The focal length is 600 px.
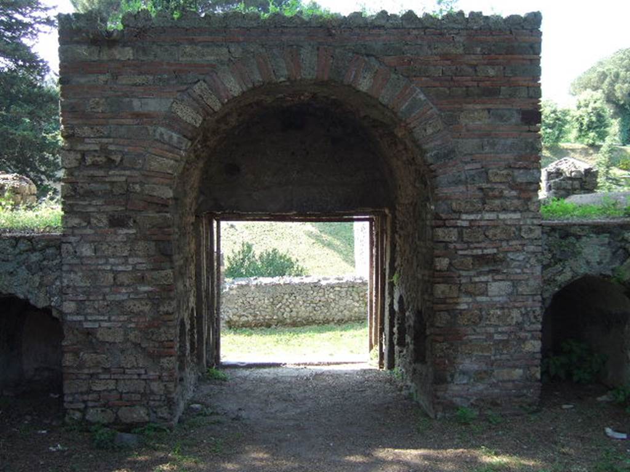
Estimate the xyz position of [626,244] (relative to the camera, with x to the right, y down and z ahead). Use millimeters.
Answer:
(3158, 91, 6082)

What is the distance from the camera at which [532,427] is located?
5730mm

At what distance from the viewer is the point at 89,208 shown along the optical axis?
18.4 feet

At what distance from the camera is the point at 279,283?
14.8 metres

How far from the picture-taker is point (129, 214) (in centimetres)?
561

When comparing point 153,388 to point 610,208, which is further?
point 610,208

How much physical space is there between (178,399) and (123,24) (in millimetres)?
3649

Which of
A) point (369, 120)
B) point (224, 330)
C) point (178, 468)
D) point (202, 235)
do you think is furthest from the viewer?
point (224, 330)

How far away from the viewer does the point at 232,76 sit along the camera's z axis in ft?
18.2

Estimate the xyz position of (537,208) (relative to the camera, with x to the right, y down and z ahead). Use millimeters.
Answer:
(2180, -268, 5871)

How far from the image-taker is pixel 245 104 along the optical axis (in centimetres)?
636

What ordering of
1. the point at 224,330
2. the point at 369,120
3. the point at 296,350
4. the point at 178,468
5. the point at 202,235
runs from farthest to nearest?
the point at 224,330
the point at 296,350
the point at 202,235
the point at 369,120
the point at 178,468

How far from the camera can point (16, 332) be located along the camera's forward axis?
23.3 feet

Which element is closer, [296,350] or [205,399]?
[205,399]

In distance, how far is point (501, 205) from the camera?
583 centimetres

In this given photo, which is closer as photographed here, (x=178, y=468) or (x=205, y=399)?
(x=178, y=468)

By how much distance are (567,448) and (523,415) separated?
0.66 m

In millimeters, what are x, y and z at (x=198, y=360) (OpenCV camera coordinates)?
(-1536, 1641, 7891)

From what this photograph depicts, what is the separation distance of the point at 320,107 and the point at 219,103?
6.26 feet

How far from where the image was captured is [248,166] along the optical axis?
25.4 feet

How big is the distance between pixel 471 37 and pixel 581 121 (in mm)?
25349

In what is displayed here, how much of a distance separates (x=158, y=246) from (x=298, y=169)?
2.65m

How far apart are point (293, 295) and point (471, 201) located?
371 inches
